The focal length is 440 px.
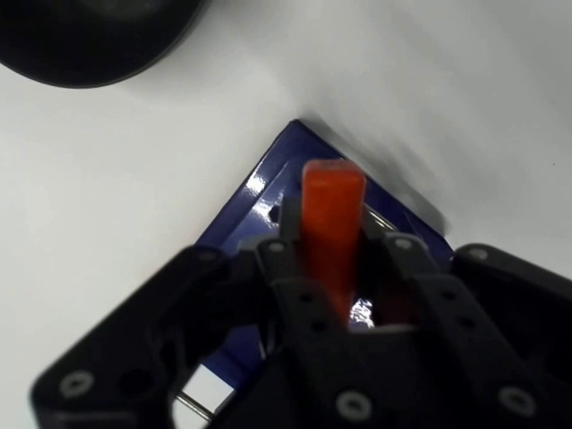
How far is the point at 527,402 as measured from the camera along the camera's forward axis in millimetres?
72

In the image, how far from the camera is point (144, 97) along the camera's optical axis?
287mm

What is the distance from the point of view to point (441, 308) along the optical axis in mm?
96

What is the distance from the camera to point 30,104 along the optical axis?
29.5 cm

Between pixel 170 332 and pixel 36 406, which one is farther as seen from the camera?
pixel 170 332

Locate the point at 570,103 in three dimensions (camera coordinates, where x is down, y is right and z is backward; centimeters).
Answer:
(-6.4, 16.3, -26.4)

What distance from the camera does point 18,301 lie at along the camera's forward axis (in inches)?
13.05

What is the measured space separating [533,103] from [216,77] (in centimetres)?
19.1

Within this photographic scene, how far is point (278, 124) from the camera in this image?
0.28 m

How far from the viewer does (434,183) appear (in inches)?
10.99

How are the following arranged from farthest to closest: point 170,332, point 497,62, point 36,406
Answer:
point 497,62
point 170,332
point 36,406

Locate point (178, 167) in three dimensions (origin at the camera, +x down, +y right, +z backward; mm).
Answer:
(-32, -73, -294)

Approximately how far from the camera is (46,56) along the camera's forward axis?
0.24 m

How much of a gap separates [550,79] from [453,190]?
81mm

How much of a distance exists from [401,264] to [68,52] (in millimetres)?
232

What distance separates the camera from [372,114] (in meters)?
0.28

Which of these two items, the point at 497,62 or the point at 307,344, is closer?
the point at 307,344

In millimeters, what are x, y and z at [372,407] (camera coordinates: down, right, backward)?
(30, 13, -69)

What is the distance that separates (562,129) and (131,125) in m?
0.27

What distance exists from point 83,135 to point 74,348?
0.25m

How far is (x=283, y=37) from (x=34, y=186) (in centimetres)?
20.8

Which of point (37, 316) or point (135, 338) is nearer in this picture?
point (135, 338)

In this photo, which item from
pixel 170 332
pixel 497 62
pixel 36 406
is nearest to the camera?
pixel 36 406
